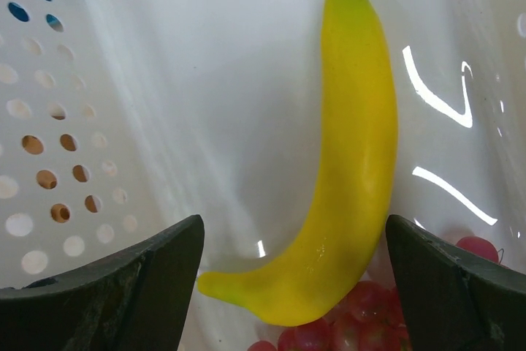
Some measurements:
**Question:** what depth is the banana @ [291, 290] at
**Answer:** 134 mm

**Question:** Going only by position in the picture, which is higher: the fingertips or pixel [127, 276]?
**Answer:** the fingertips

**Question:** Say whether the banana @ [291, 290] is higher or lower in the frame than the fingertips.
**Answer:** lower

